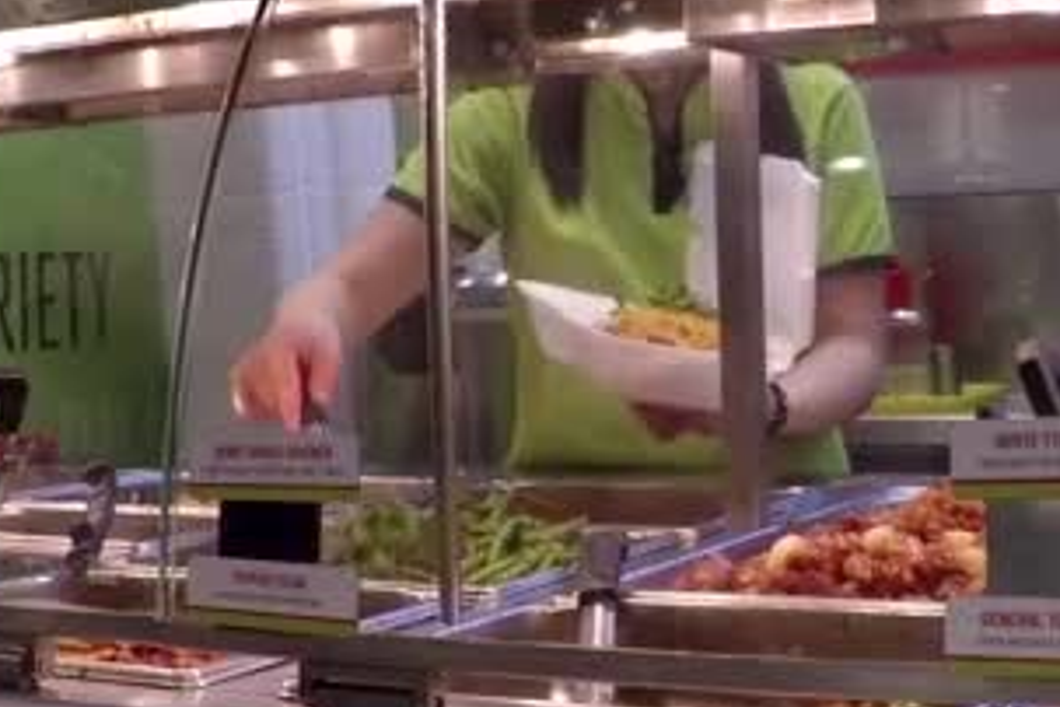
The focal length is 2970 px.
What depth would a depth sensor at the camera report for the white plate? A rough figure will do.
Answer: Around 8 feet.
